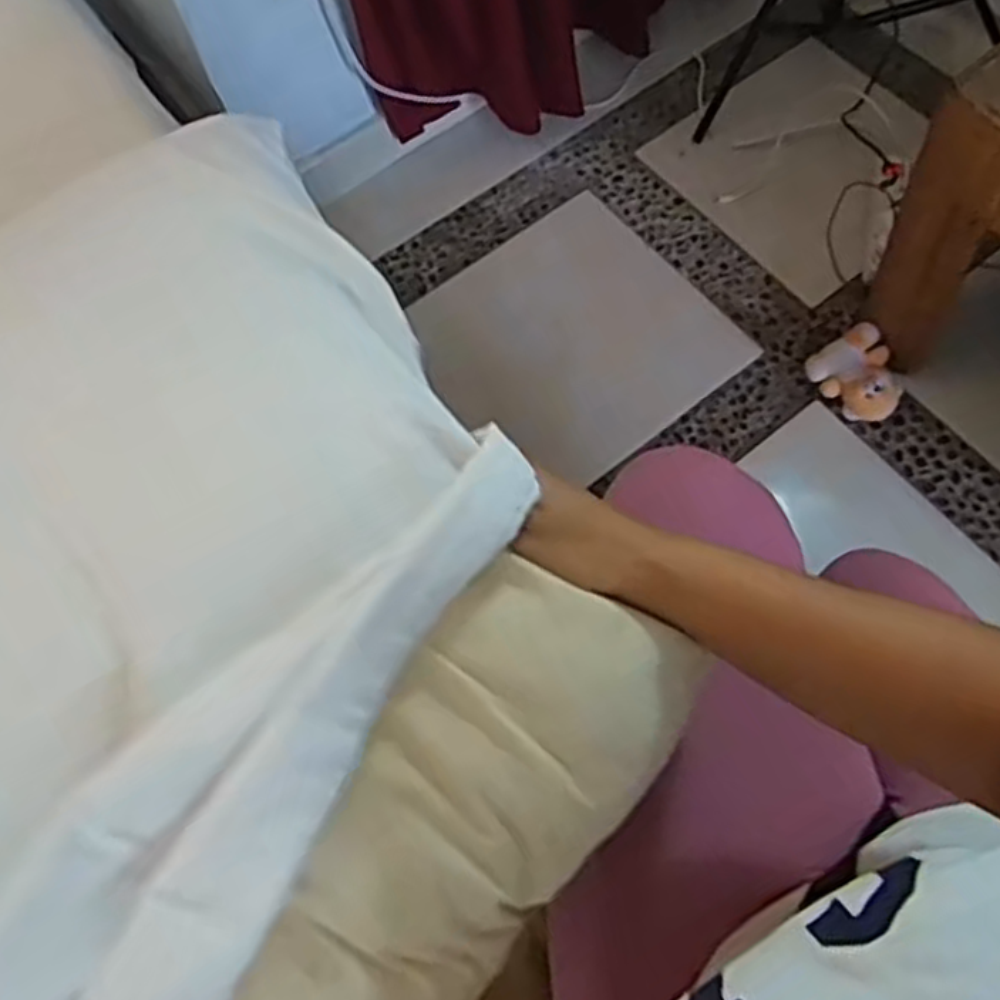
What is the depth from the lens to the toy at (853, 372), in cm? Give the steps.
Edge pixels: (831, 341), (885, 420)
Actual size parallel to the image plane ≈ 12.7 cm
Size in pixels = √((885 - 831)² + (420 - 341)²) = 96 px
Focal length ≈ 970 px
Depth = focal length · actual size / size in pixels = 970 · 12.7 / 96 = 128.3 cm
